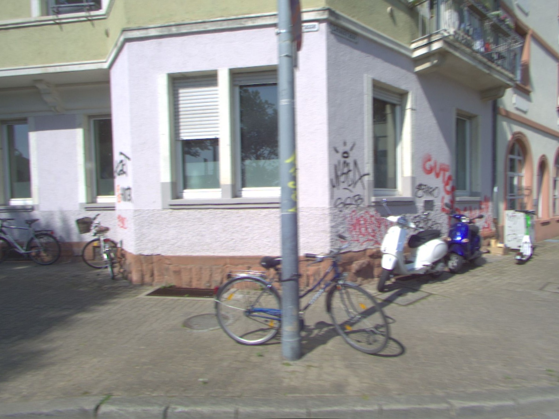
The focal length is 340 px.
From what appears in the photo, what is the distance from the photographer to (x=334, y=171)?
5.38 m

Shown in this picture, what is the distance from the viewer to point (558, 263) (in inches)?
295

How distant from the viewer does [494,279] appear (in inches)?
236

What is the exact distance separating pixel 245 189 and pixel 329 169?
4.96ft

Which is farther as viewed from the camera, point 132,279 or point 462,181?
point 462,181

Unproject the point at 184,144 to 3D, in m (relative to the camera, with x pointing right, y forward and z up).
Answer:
(-1.65, 6.13, 1.10)

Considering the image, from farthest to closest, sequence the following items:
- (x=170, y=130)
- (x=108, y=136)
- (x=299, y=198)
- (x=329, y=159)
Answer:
(x=108, y=136) > (x=170, y=130) > (x=329, y=159) > (x=299, y=198)

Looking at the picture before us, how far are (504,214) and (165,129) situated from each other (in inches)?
365

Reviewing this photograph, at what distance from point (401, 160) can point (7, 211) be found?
9.45 meters

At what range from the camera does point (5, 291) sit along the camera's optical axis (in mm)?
5991

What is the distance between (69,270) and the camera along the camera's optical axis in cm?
751

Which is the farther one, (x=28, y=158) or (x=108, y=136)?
(x=108, y=136)

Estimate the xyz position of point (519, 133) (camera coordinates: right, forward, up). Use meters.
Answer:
(7.37, 10.14, 2.25)

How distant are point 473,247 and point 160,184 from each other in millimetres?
6294

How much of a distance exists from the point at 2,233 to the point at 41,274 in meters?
2.06

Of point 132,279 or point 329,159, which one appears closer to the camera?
point 329,159

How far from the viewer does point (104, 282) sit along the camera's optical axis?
6.35 metres

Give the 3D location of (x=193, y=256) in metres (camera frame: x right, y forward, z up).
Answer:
(-1.44, 5.83, -0.75)

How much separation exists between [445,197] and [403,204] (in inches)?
68.7

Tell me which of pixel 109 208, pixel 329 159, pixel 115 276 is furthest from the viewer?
pixel 109 208

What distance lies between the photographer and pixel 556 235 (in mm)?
12379

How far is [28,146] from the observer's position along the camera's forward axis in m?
9.91

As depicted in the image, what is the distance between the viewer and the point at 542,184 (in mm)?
12282
